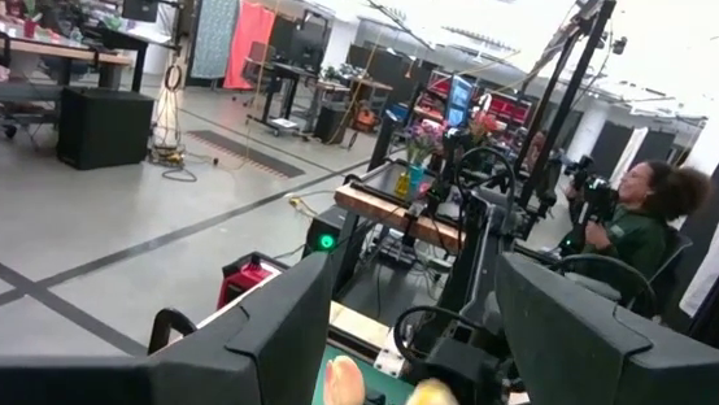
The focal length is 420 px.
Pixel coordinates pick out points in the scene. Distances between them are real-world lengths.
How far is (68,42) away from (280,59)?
111.93 inches

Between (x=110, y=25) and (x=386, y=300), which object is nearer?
(x=386, y=300)

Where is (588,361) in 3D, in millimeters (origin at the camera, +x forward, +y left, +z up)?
(65, -37, -25)

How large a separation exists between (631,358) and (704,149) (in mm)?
5033

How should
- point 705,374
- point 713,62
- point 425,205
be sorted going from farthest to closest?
point 713,62, point 425,205, point 705,374

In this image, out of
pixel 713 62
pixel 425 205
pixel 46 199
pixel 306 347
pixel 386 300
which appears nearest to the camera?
pixel 306 347

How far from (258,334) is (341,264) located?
7.191 ft

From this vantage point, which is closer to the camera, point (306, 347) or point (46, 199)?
point (306, 347)

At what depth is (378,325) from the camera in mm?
939

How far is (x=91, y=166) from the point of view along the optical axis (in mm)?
3207

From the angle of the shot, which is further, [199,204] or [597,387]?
[199,204]

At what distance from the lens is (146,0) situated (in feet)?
12.02

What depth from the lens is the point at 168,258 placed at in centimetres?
248.5

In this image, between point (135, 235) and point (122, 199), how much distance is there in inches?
19.91

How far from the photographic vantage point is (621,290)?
1858 mm

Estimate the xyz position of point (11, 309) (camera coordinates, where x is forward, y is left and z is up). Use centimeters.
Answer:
(181.1, 144.9, -44.6)

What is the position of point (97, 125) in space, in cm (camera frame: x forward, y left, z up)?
(312.3, 189.4, 56.0)

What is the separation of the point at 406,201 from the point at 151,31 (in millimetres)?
3242

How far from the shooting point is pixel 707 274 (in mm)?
2914

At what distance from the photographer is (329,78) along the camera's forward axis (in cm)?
572.2

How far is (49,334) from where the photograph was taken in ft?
5.73

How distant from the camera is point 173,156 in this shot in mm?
3862

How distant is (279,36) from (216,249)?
12.419ft
